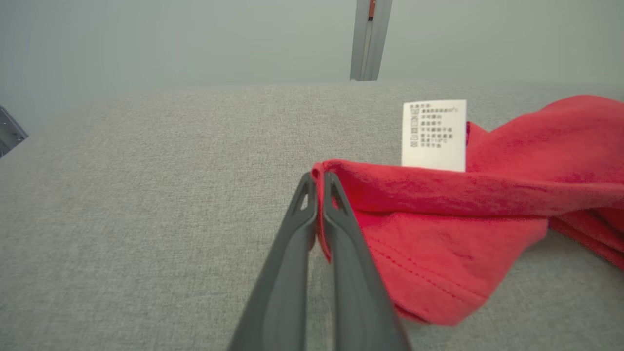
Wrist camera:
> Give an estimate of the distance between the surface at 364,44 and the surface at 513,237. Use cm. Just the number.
60.1
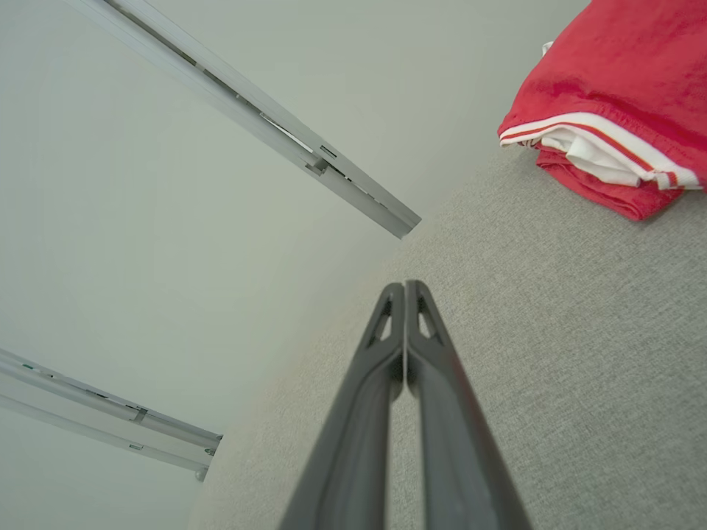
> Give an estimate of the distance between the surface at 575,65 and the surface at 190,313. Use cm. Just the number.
101.2
